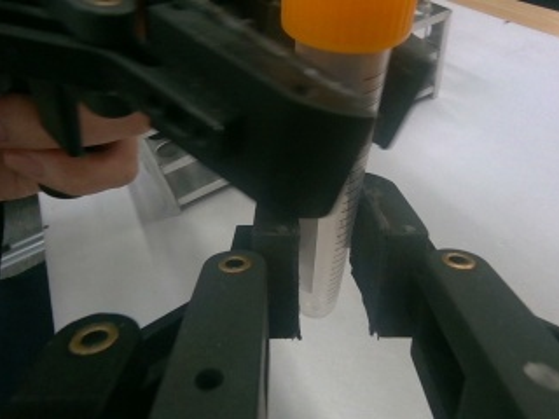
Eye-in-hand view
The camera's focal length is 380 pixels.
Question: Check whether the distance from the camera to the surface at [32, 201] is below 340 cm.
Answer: Yes

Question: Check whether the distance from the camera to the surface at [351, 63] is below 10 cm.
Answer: Yes

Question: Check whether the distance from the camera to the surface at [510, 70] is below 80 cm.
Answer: Yes

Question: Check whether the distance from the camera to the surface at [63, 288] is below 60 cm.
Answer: Yes

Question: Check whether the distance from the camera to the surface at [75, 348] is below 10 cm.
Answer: Yes

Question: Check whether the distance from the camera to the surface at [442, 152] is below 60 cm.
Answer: Yes

